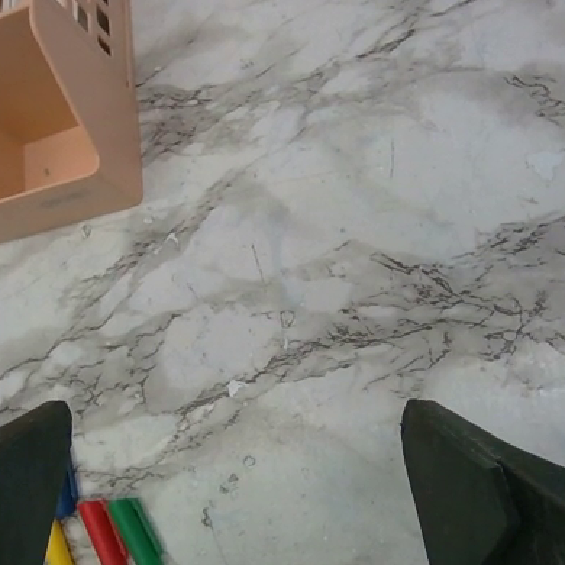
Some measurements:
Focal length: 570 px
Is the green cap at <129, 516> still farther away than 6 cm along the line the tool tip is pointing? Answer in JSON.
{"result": false}
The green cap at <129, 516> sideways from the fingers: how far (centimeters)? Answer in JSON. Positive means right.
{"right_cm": -5.9}
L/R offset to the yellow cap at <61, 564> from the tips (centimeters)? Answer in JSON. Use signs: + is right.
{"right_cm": -9.8}
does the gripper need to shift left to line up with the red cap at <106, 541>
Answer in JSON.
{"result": true}
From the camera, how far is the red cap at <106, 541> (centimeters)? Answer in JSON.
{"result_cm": 28.8}
